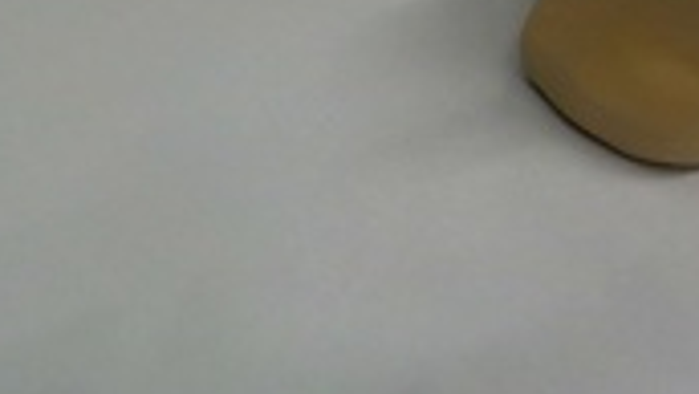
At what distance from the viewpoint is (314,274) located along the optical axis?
0.213 m

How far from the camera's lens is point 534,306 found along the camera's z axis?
213mm

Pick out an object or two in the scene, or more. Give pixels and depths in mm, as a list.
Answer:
- cup [688, 22]: 215 mm

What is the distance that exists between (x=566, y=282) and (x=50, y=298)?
121 millimetres

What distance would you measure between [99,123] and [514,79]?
121 millimetres

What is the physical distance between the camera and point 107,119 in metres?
0.239

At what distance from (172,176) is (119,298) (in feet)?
0.130

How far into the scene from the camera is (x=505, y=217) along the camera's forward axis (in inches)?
9.07

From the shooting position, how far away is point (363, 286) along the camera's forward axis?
212mm

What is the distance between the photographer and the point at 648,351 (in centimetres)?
20.9

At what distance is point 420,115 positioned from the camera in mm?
252

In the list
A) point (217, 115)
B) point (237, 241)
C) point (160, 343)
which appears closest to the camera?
point (160, 343)

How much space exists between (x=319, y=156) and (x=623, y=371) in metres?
0.089

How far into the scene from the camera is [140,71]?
0.254m

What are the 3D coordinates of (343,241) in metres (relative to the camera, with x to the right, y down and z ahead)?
(-0.002, 0.010, 0.220)

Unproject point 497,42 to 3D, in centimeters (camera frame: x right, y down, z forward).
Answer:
(4.5, -4.8, 27.8)

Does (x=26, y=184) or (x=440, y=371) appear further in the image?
(x=26, y=184)

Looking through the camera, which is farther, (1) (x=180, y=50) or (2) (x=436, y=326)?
(1) (x=180, y=50)
